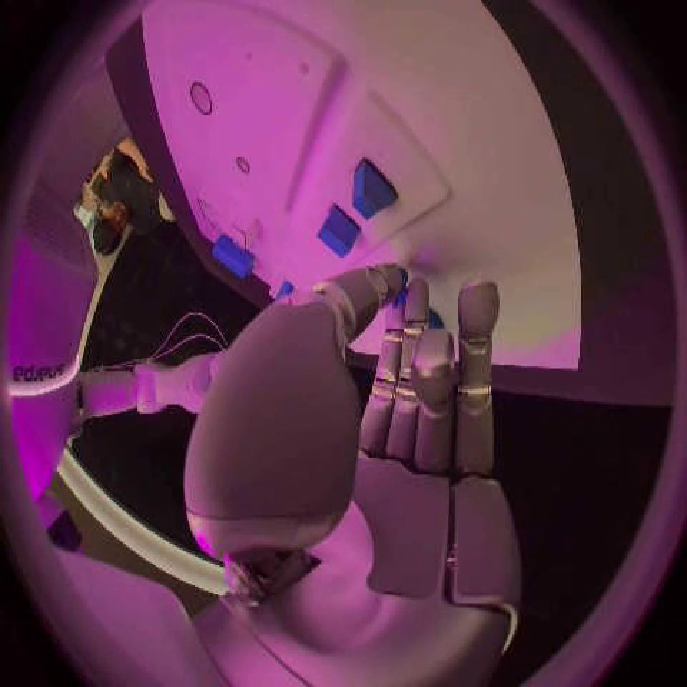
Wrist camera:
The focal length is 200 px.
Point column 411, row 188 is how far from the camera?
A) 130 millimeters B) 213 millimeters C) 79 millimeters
C) 79 millimeters
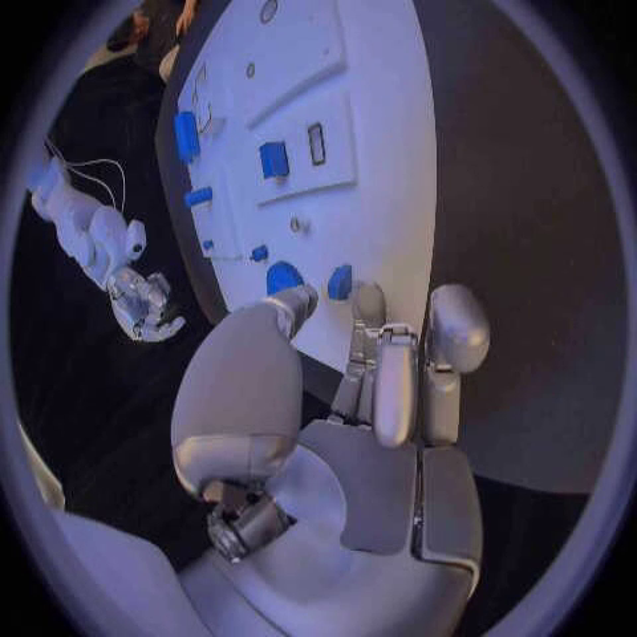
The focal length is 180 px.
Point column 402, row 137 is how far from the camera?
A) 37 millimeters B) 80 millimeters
B) 80 millimeters
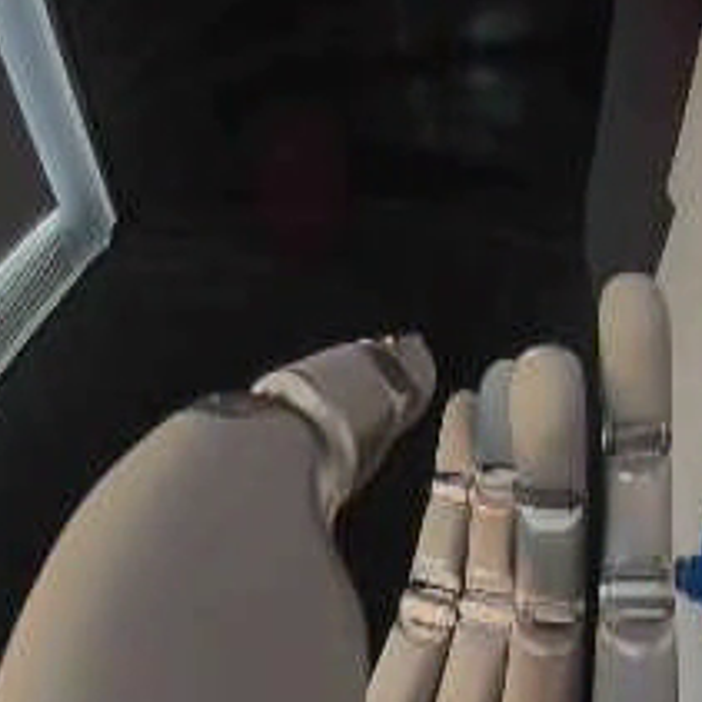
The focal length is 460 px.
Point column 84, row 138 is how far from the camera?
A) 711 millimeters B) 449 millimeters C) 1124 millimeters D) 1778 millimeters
C) 1124 millimeters
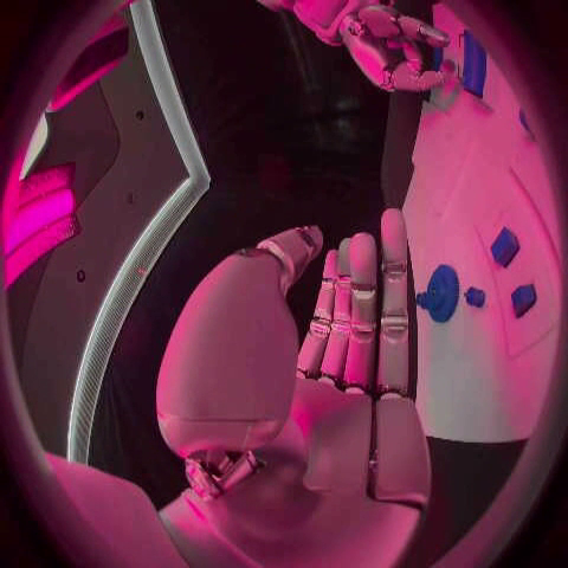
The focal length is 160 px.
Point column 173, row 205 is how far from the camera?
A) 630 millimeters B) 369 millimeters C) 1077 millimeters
C) 1077 millimeters
